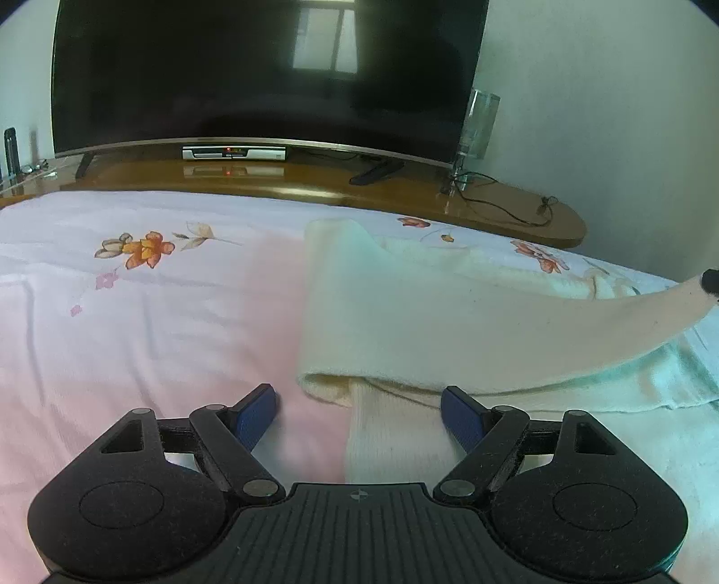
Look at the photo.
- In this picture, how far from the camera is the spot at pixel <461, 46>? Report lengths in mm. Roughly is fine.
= 545
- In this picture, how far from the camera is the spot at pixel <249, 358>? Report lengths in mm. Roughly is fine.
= 170
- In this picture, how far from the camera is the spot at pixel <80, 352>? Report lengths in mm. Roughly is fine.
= 144
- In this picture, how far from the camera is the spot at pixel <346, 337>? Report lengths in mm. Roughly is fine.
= 181
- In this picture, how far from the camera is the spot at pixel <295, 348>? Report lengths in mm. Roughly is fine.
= 182
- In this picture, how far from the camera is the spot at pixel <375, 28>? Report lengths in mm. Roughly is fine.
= 531
